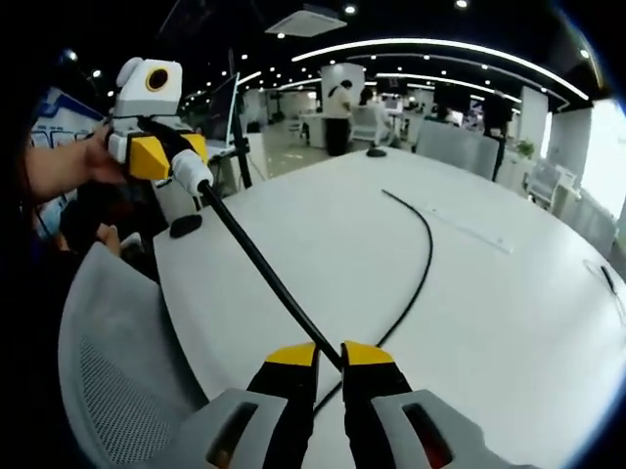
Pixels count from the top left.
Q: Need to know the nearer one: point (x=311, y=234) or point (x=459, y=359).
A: point (x=459, y=359)
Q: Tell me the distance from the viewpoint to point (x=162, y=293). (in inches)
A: 11.9
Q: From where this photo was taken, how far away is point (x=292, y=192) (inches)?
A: 23.0
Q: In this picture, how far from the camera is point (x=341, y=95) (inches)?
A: 107.7
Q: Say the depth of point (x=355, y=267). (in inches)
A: 13.5
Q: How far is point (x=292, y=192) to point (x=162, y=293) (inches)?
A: 17.1
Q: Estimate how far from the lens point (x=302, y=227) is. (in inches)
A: 17.4
